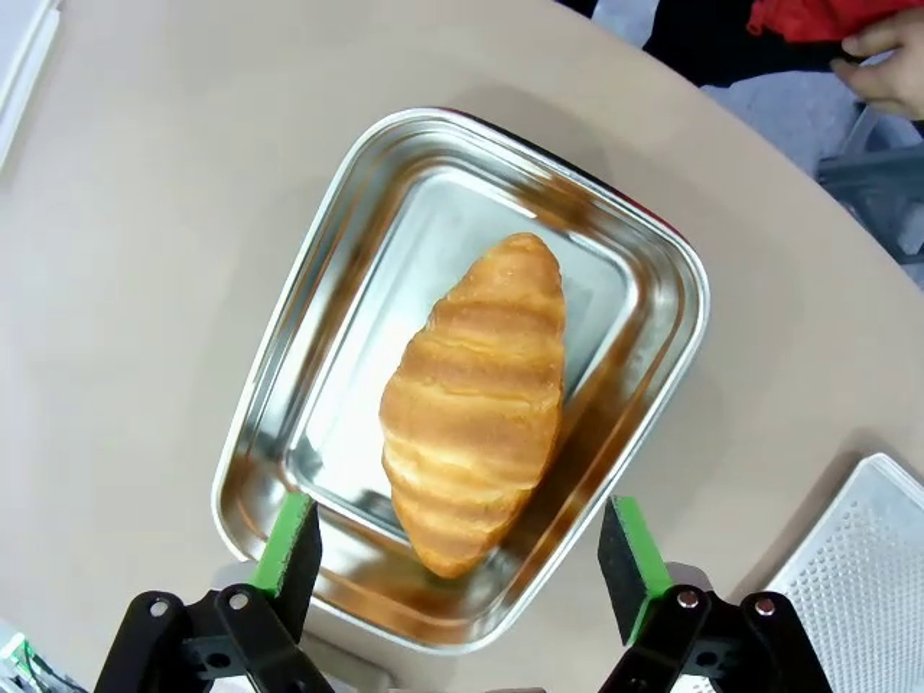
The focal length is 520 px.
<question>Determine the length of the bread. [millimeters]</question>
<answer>121 millimeters</answer>
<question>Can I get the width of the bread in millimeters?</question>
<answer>66 millimeters</answer>
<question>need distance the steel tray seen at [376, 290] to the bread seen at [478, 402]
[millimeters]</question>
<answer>67 millimeters</answer>
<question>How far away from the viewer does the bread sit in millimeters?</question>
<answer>178 millimeters</answer>
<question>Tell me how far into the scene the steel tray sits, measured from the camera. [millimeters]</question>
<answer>211 millimeters</answer>
